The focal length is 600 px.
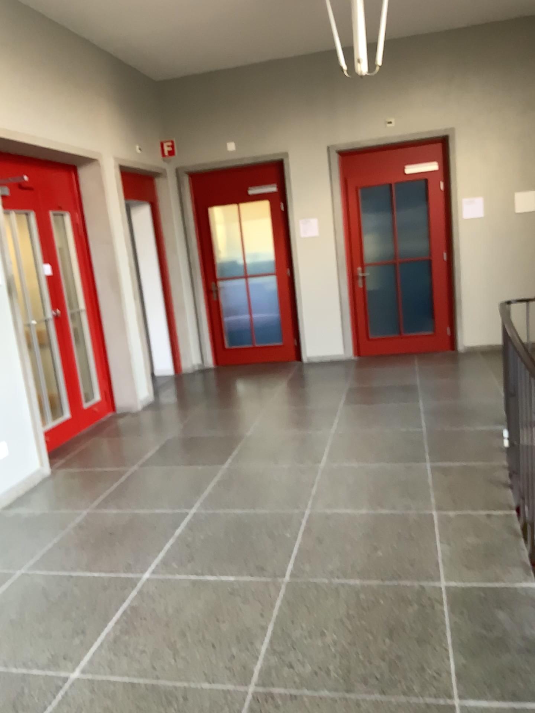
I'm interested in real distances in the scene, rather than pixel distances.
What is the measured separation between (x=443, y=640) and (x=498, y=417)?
265 cm

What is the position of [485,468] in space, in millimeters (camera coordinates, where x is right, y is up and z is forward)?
(1345, -706, 3719)

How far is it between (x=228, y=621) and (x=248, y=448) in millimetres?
2019

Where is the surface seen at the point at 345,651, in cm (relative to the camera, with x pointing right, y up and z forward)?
(29, -111, 222)

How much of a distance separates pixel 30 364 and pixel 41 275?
0.87m

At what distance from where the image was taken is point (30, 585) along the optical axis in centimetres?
291

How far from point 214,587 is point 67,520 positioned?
128 centimetres

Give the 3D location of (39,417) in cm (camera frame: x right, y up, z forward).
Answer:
(-168, -46, 437)

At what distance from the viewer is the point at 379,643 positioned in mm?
2248

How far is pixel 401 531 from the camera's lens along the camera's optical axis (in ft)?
10.0

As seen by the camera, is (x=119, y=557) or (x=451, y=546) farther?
(x=119, y=557)

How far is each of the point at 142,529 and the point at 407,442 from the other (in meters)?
1.95

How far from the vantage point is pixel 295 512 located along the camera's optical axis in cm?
338

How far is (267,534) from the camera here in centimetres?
316

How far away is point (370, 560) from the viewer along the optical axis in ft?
9.26

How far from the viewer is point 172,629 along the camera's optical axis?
246 centimetres

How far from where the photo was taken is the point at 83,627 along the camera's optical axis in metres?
2.54

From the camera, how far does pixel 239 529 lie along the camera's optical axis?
325cm

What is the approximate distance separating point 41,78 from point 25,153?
574 millimetres
